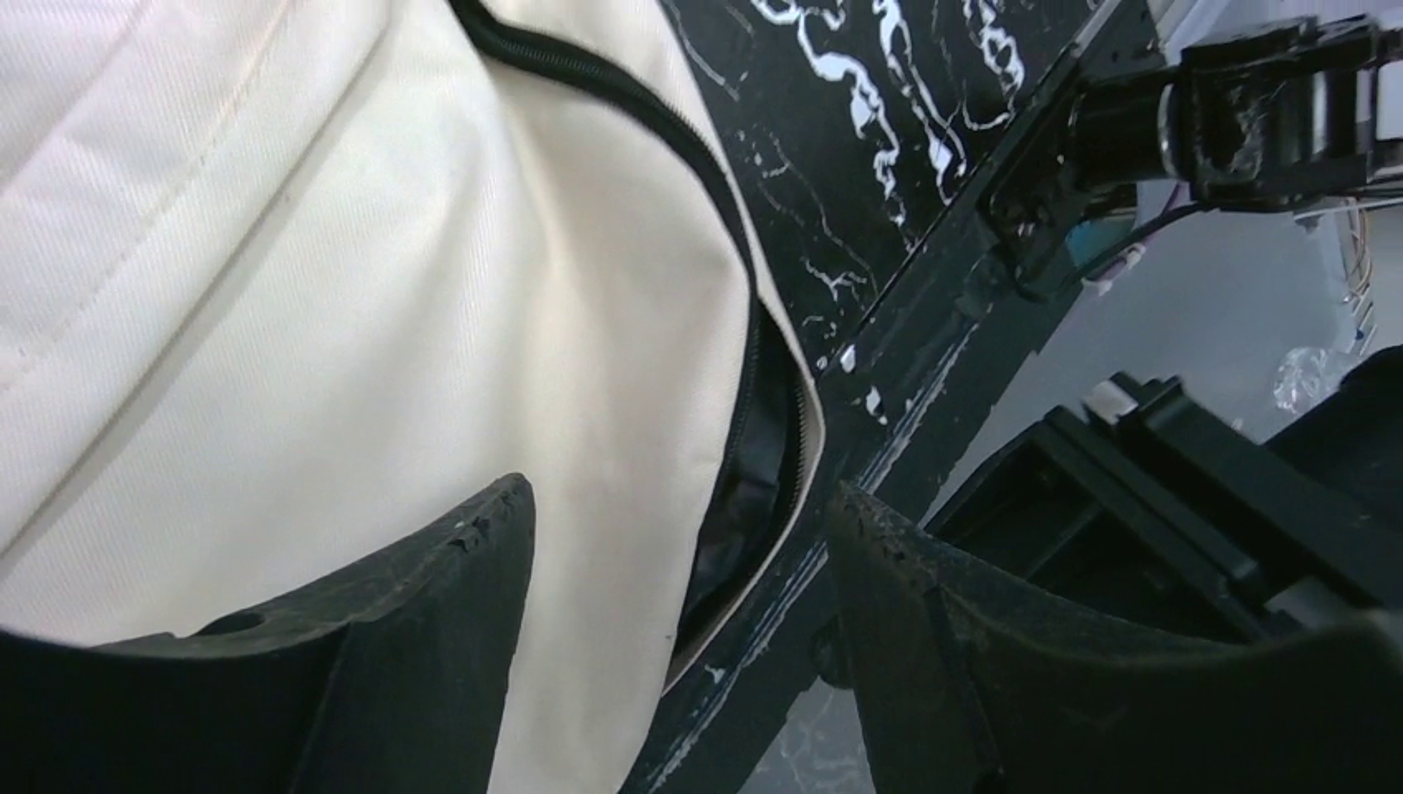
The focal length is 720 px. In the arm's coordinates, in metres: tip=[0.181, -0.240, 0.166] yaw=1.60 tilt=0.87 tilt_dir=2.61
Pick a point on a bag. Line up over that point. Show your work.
Bag: pixel (387, 277)
Spot straight below the gripper: (558, 433)
Gap right in the picture ≈ -0.043 m
Gap up in the picture ≈ 0.044 m
Picture right, in the arm's axes = (cos(yaw), sin(yaw)) = (cos(1.60), sin(1.60)) = (-0.029, 1.000)
Picture up, in the arm's axes = (-sin(yaw), cos(yaw)) = (-1.000, -0.029)
Move = gap right · picture right + gap up · picture up = -0.043 · (-0.029, 1.000) + 0.044 · (-1.000, -0.029) = (-0.043, -0.044) m
Target = tip + move = (0.181, -0.240) + (-0.043, -0.044) = (0.138, -0.284) m
Distance to move = √((-0.043)² + (-0.044)²) = 0.062 m
Lined up before moving (within 0.02 m)? 0.062 ≥ 0.02, so no
